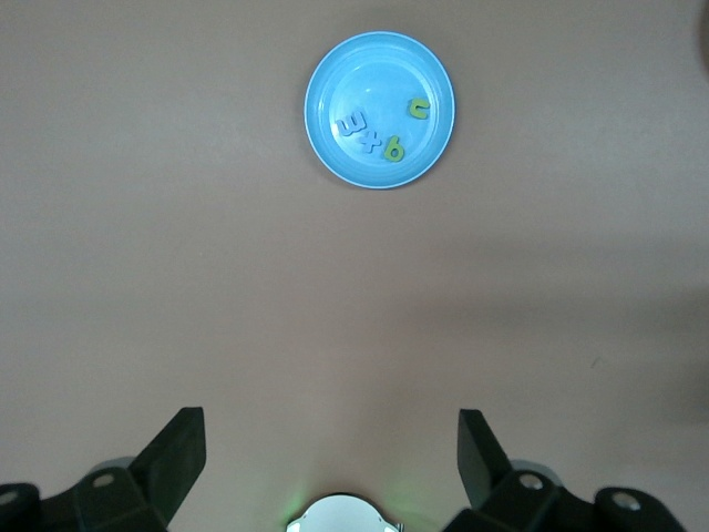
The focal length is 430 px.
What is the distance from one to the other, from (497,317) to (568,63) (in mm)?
363

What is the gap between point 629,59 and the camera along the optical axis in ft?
1.864

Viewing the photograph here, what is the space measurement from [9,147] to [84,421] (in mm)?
436

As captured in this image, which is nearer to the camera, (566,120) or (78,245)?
(566,120)

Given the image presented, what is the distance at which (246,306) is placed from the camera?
651 mm

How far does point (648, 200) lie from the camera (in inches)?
23.80

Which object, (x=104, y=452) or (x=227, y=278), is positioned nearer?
(x=227, y=278)

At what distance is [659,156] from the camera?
592 millimetres

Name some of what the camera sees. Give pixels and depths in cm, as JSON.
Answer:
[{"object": "blue plate", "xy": [357, 78], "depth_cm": 57.8}]

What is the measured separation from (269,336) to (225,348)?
7.4 cm

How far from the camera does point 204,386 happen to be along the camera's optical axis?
0.679 meters

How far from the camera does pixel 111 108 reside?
0.599 m

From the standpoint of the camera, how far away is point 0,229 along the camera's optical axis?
638 millimetres

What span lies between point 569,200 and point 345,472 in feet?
1.796

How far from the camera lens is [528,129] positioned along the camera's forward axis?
0.590 m

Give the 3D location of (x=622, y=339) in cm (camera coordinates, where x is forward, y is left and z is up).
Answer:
(64.5, -39.9, -10.4)

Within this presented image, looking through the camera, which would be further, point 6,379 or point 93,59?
point 6,379

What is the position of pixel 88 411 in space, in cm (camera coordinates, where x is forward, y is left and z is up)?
(69.5, 44.1, -23.0)
